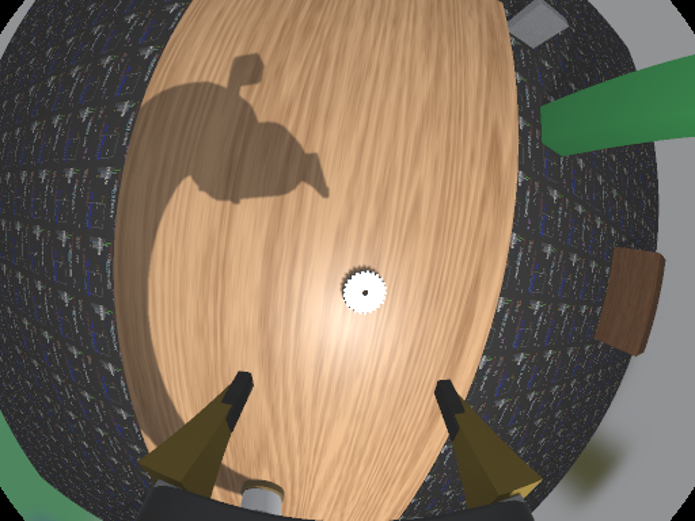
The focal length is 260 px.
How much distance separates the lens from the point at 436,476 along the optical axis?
4.562 feet

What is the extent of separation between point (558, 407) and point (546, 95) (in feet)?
8.561

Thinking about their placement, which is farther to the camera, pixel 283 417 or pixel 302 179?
pixel 283 417

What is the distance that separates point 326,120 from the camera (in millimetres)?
295

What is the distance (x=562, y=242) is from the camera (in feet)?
4.146

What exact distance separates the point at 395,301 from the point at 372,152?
19.9 cm

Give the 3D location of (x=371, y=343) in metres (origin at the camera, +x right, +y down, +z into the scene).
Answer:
(0.033, 0.116, 0.344)

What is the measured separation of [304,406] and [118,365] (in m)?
1.393

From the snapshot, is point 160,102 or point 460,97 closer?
point 160,102

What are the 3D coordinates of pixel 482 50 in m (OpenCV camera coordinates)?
(0.243, -0.377, 0.310)

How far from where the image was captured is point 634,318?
111.2 centimetres

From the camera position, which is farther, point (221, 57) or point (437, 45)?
point (437, 45)

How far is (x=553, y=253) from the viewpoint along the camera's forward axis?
1.257 m

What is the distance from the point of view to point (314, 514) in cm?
39.2

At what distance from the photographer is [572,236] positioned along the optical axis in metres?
1.278

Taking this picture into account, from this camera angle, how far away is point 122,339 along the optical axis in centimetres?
28.5

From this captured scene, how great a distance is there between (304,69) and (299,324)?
0.345 metres

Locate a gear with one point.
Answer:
(364,284)
